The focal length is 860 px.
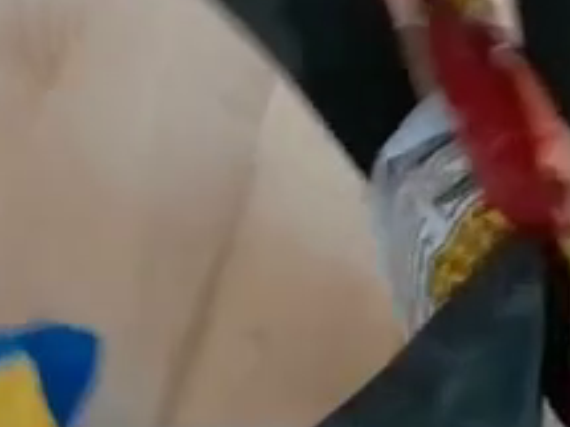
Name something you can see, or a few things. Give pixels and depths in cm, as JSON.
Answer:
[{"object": "red noodle packet", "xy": [510, 176], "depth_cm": 10.4}]

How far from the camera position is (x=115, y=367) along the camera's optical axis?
18.9 cm

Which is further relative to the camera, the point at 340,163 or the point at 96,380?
the point at 340,163

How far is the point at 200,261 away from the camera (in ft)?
0.668

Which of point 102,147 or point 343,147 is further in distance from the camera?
point 102,147

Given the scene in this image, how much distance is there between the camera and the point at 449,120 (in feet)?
0.387

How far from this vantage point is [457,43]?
12.3cm

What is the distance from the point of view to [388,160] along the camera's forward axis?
4.96 inches

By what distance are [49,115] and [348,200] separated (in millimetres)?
72

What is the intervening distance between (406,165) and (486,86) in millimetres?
16

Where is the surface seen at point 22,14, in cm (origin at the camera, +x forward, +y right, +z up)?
(21.3, -5.9, 4.7)

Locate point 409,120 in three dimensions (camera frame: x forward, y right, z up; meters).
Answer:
(0.125, 0.018, 0.014)

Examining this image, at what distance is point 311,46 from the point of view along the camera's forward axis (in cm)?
13.0

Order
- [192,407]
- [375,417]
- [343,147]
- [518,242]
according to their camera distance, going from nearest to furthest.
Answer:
[375,417], [518,242], [343,147], [192,407]

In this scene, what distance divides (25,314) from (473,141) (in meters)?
0.110

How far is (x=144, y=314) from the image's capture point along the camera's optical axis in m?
0.195

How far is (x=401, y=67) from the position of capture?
0.130 metres

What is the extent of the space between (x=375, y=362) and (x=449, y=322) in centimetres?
13.2
